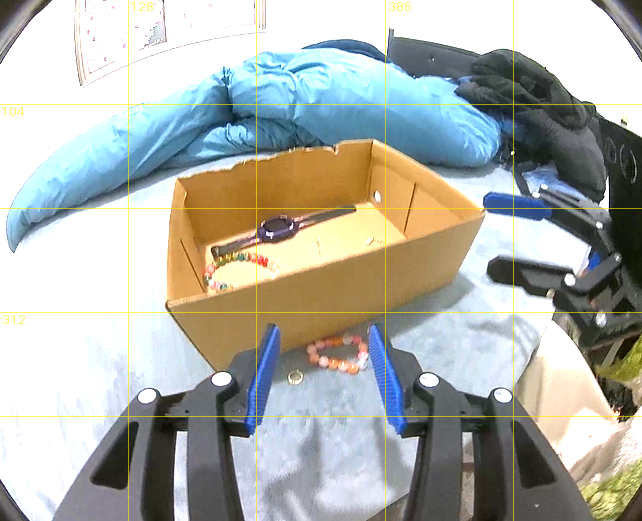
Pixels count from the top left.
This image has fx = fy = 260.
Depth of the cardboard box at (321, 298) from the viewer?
~0.191 metres.
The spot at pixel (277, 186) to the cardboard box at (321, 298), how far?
~0.214 metres.
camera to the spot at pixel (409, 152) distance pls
~0.523 metres.
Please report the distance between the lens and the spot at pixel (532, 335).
~0.231 metres.
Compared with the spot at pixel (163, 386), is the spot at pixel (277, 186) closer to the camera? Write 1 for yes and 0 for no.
0
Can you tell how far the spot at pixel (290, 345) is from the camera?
~0.223 metres.
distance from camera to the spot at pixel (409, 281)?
~0.235 metres.
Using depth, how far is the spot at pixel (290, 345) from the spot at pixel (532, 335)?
~0.298 metres.
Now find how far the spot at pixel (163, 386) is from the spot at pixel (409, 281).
~0.264 metres.
